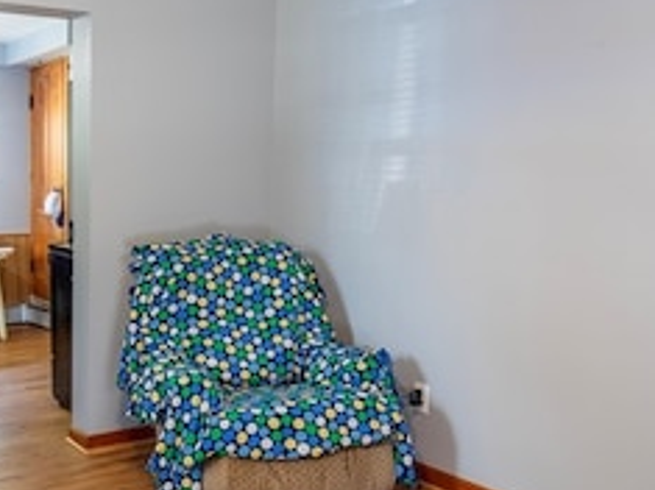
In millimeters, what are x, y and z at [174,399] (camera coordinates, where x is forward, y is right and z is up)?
(2799, -538, -538)

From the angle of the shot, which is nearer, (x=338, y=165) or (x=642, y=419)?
(x=642, y=419)

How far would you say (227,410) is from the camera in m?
2.74

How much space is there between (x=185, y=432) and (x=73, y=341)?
116 centimetres

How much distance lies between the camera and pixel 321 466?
2.81 m

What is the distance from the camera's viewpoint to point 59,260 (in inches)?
160

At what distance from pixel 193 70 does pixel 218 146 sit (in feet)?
1.18

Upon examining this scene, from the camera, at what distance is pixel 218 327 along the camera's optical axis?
332 cm

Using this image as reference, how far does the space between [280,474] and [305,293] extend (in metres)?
0.96

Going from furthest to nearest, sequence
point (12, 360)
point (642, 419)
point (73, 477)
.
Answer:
point (12, 360) → point (73, 477) → point (642, 419)

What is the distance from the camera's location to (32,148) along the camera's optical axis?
653 cm

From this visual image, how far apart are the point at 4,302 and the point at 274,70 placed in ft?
11.3

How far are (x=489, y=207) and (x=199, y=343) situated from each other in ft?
3.97

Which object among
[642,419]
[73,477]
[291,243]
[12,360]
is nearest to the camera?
[642,419]

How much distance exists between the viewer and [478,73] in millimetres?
3145

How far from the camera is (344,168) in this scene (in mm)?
3677

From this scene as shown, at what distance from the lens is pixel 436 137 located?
3293mm

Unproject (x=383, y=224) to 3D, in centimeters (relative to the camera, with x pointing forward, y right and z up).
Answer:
(352, 21, 8)

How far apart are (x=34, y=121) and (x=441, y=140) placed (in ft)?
14.1

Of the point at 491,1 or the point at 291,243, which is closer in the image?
the point at 491,1

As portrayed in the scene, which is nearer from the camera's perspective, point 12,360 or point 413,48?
point 413,48

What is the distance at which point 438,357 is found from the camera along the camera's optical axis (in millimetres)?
3322

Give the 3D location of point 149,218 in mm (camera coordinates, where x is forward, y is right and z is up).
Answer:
(3640, -809, 117)
